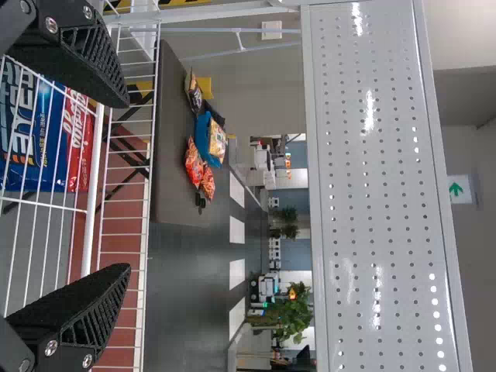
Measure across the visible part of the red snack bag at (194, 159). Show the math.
Actual size: about 20.8 cm
Edges: (194, 142), (194, 184)
Size in pixels = 184 - 142 = 42 px
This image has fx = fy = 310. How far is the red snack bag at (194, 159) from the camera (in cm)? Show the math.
Distance = focal length * actual size / size in pixels = 310 * 20.8 / 42 = 153.5 cm
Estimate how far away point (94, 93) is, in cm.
14.2
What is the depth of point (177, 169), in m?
1.33
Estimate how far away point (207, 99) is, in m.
1.85
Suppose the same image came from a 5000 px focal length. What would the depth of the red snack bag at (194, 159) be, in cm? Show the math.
Distance = focal length * actual size / size in pixels = 5000 * 20.8 / 42 = 2476.2 cm
